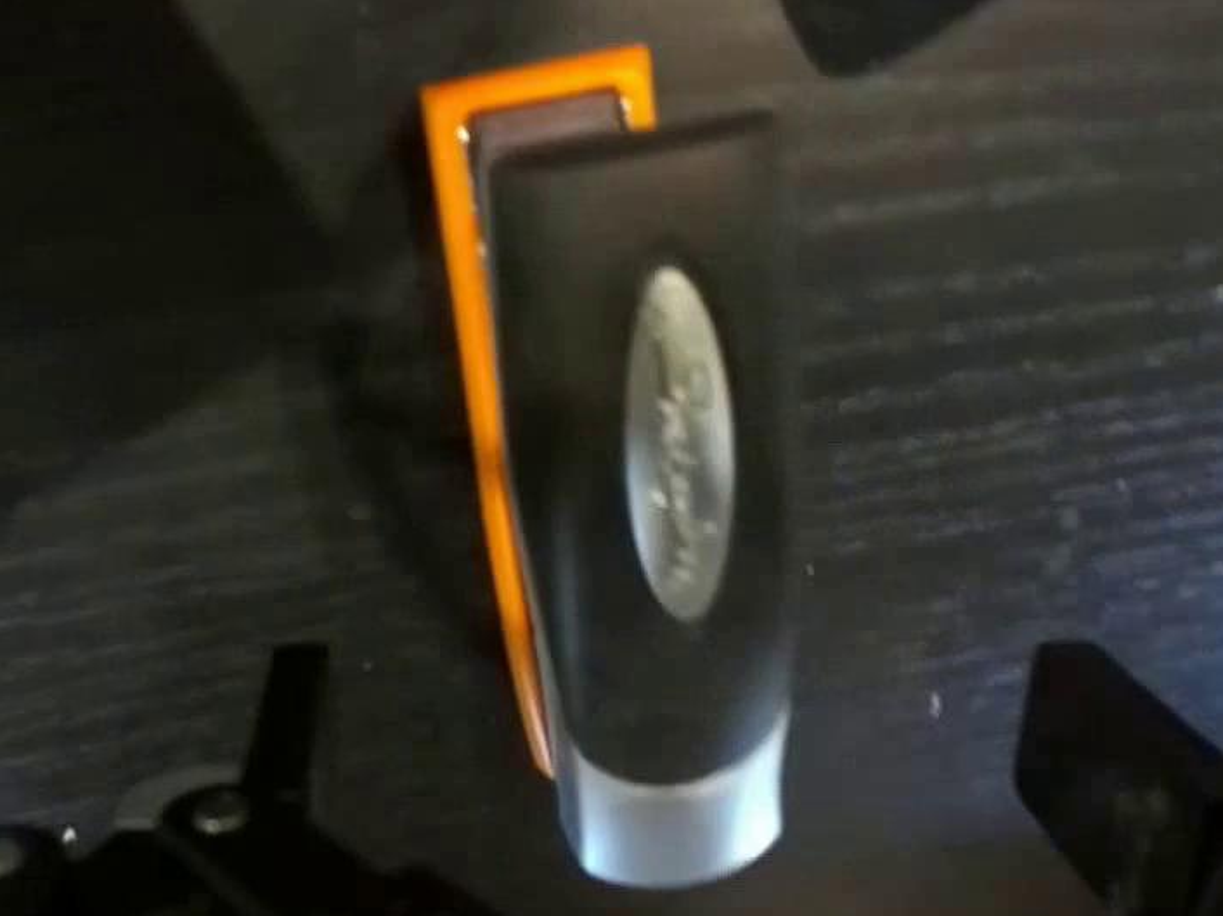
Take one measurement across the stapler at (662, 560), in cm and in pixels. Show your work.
Real size: about 12.3 cm
Endpoints: (589, 55), (709, 881)
Size in pixels = sqrt((709 - 589)^2 + (881 - 55)^2) = 835 px
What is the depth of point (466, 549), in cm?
22.9
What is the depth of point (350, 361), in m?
0.21
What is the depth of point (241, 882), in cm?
10.6
